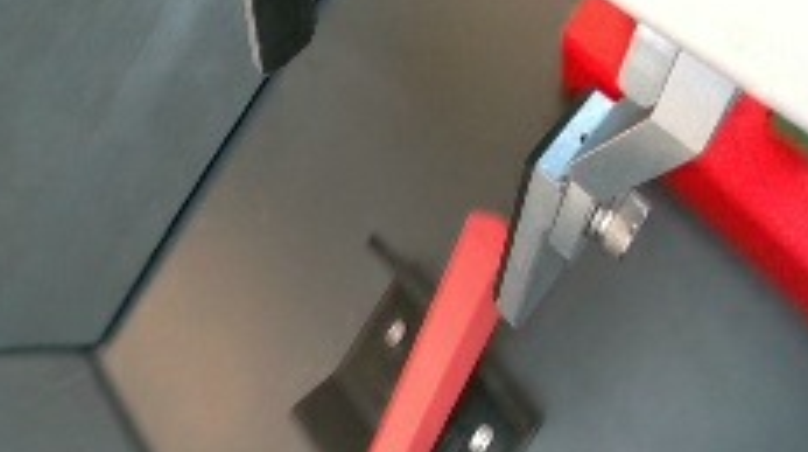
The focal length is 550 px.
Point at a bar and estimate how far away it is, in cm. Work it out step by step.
Pixel: (438, 369)
Endpoints: (409, 347), (470, 373)
Span in the image = sqrt((470 - 409)**2 + (373 - 347)**2) = 66 px
Real span ~ 3.3 cm
Depth = focal length * real span / span in the image = 550 * 3.3 / 66 = 27.5 cm
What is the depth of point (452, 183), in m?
0.38
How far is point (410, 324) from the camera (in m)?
0.37
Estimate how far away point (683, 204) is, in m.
0.33
